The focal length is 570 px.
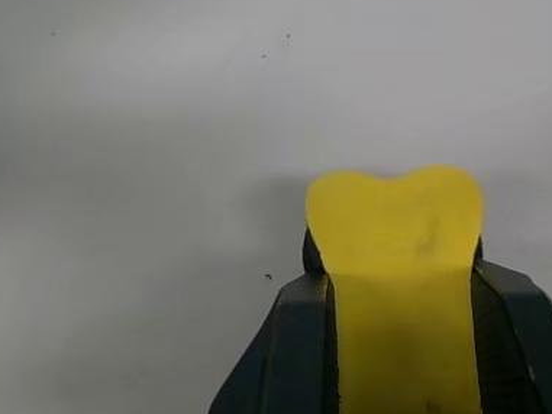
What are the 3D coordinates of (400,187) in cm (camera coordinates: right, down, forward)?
(2.3, -0.4, 10.3)

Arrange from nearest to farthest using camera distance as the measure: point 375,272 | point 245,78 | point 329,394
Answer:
point 329,394 < point 375,272 < point 245,78

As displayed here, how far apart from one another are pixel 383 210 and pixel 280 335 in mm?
38

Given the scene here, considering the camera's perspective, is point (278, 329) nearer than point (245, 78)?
Yes

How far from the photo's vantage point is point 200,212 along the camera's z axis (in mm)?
122

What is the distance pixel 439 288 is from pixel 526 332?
0.076 feet

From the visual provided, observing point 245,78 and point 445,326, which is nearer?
point 445,326

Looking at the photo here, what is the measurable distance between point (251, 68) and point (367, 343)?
8.1 centimetres

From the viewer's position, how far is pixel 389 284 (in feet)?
0.296

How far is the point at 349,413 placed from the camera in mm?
81

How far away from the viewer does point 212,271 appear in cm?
11.4

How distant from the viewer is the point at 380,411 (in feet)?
0.265

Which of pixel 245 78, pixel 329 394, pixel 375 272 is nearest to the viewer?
pixel 329 394

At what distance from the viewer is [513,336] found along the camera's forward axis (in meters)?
0.067

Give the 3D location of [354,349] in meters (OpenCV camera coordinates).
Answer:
(0.012, 0.022, 0.086)

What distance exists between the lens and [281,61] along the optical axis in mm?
142

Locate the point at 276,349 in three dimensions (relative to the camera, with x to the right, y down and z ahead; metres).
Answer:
(0.000, 0.017, 0.069)

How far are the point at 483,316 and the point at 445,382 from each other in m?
0.012

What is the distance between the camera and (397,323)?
8.7cm

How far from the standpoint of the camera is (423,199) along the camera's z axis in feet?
0.330

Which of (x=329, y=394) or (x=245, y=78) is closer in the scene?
(x=329, y=394)

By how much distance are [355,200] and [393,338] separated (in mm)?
27
